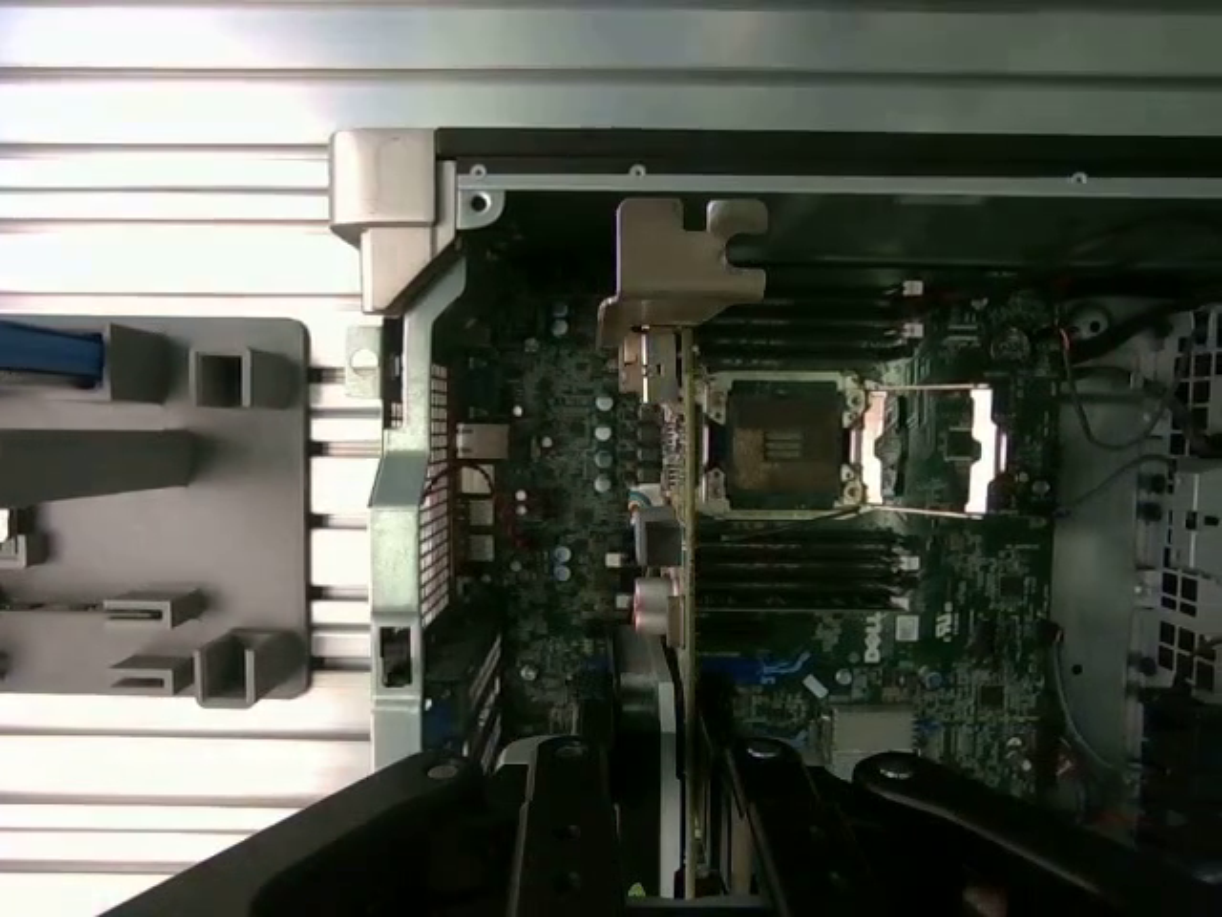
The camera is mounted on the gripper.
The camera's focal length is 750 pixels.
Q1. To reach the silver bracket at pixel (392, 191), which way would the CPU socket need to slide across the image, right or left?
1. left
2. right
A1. 1

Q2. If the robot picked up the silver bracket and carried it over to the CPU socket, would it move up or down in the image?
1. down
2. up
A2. 1

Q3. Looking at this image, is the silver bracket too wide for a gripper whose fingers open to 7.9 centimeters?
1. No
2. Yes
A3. 1

